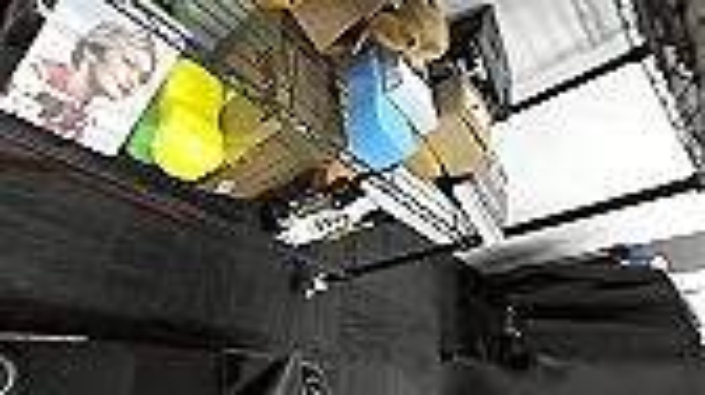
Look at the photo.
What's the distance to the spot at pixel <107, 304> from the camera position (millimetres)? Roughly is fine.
807 mm
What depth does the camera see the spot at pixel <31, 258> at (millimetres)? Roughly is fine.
731 mm
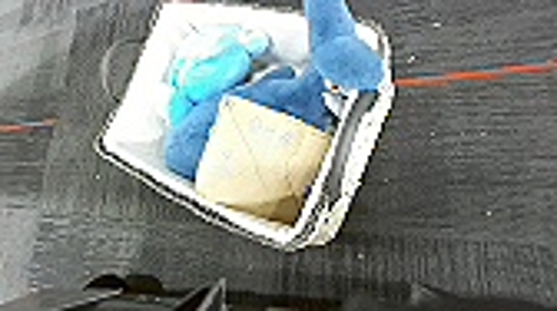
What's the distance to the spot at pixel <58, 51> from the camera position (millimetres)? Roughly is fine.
902 mm
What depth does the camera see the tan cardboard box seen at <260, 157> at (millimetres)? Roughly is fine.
363 mm
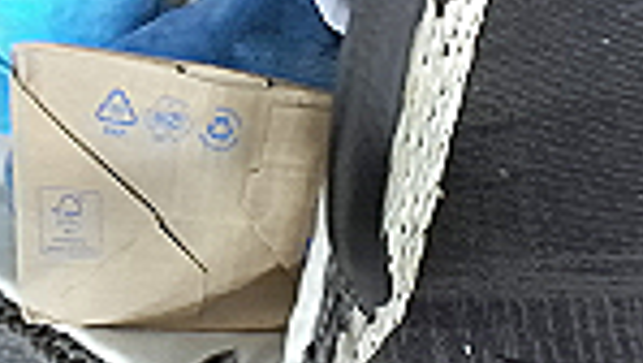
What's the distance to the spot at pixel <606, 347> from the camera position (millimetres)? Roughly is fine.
238 mm
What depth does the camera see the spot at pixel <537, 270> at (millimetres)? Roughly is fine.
254 mm
